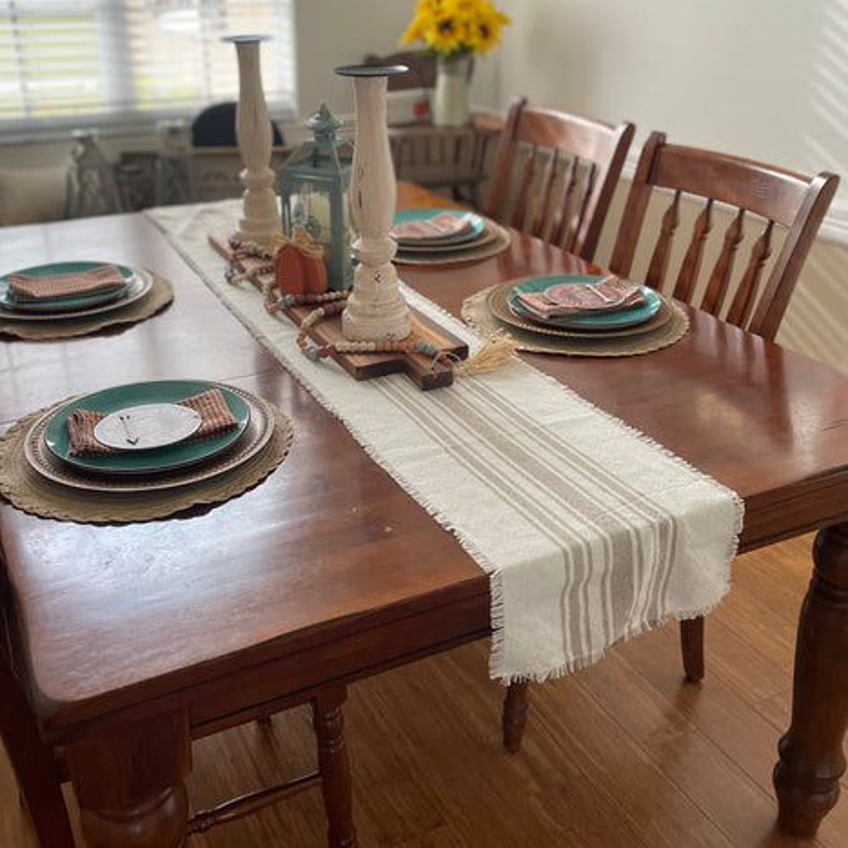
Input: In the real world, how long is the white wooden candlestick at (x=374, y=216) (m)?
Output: about 0.42 m
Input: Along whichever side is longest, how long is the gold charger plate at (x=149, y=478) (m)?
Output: about 0.32 m
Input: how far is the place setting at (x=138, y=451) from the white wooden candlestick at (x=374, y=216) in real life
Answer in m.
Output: about 0.54 m
